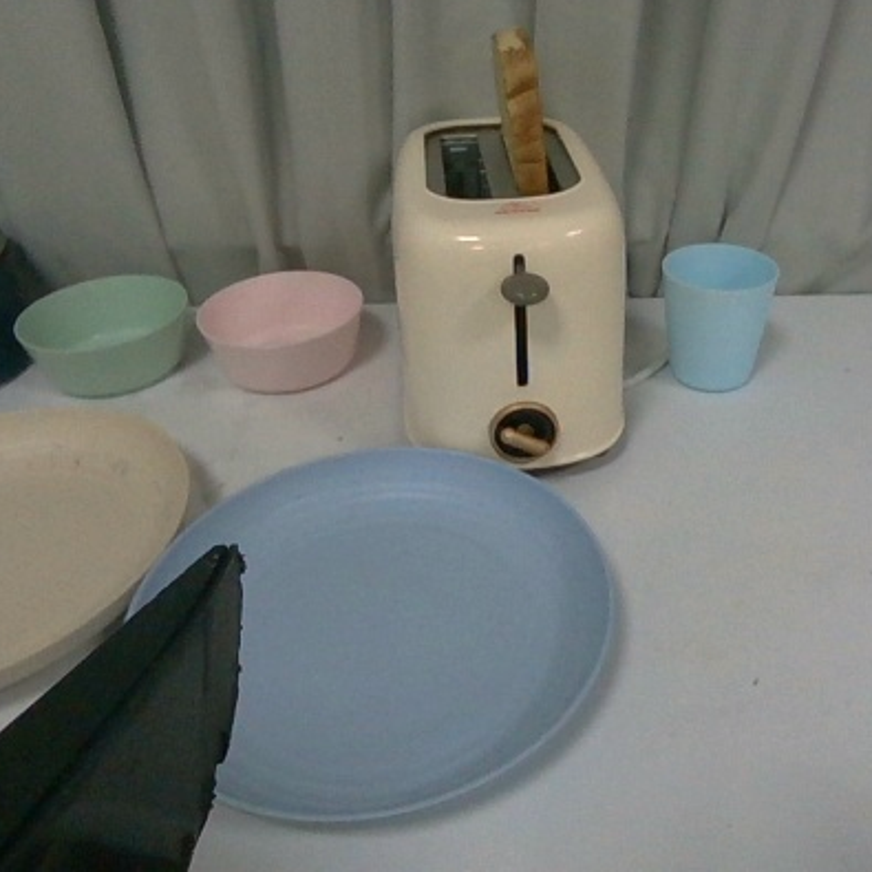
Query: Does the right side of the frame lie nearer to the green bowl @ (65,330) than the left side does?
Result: no
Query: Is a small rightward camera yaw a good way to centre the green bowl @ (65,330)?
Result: no
